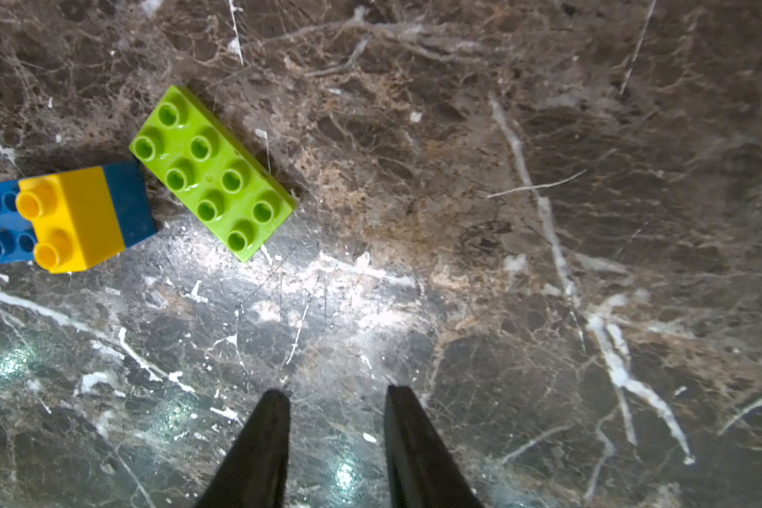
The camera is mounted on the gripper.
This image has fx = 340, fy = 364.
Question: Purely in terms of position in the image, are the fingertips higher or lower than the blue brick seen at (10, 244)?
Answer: lower

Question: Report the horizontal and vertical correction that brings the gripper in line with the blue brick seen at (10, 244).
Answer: 0.138m to the left / 0.013m up

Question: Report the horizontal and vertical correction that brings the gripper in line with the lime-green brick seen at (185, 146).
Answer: 0.061m to the left / 0.050m up

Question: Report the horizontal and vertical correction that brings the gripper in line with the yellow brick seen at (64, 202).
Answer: 0.092m to the left / 0.040m up

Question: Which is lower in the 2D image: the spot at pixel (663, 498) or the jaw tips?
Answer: the spot at pixel (663, 498)

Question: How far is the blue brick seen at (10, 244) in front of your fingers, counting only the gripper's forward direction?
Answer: 0.057m

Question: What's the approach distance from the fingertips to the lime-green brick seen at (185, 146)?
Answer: 0.067m

